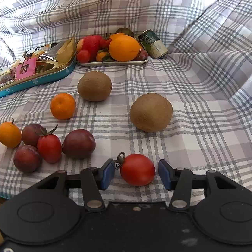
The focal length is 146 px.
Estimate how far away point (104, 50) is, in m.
0.318
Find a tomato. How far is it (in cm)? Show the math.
Pixel: (137, 169)
Endpoints: (122, 163), (154, 178)
Size in the image = √((154 - 122)² + (178 - 163)²) = 35 px
True size ≈ 3.5 cm
Distance = focal length · true size / size in the image = 146 · 3.5 / 35 = 14.6 cm
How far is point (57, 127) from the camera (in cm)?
20.2
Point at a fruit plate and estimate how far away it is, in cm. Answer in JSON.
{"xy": [115, 63], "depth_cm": 32.6}
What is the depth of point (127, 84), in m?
0.275
